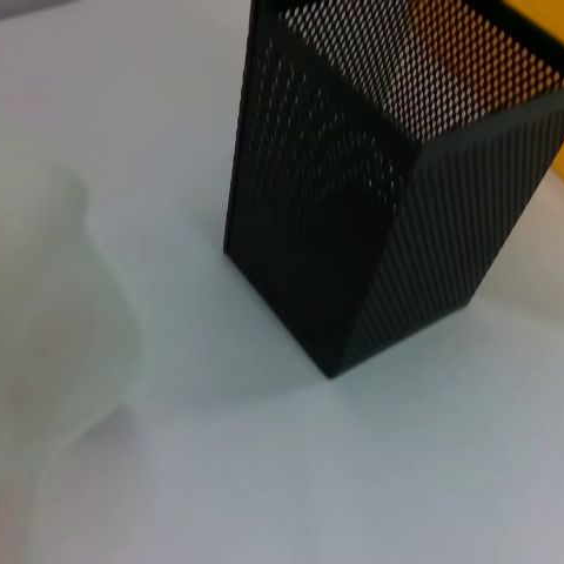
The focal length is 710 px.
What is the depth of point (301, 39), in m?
0.189
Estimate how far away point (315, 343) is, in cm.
24.8
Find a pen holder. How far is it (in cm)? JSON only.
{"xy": [393, 176], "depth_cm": 18.1}
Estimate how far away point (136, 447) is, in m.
0.225
